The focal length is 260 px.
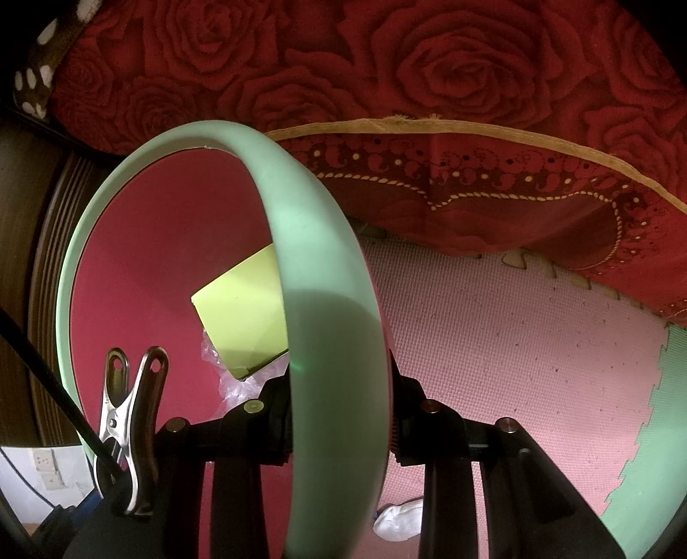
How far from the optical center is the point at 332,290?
0.069 m

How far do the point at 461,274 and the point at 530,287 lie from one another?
2.77 inches

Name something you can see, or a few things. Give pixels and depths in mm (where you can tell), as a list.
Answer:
- pink foam mat (515, 344): 199 mm
- red rose-patterned cloth (430, 86)

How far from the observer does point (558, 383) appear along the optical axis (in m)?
0.174

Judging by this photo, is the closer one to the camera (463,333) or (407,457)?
(407,457)

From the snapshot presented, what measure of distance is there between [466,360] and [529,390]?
0.072 metres

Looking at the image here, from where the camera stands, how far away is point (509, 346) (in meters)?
0.201

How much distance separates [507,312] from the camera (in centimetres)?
20.7

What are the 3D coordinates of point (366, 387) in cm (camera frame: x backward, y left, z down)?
(-6.2, -0.4, 2.7)

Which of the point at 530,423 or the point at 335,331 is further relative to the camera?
the point at 530,423

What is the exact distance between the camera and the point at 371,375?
0.064 m

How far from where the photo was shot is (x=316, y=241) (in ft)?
0.244

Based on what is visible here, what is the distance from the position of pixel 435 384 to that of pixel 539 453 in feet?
0.569

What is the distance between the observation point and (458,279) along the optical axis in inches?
8.98

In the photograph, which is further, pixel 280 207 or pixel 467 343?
pixel 467 343

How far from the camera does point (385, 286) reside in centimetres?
25.2

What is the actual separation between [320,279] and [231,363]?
8.9 centimetres

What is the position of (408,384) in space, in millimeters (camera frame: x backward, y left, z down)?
(-91, -22, 39)
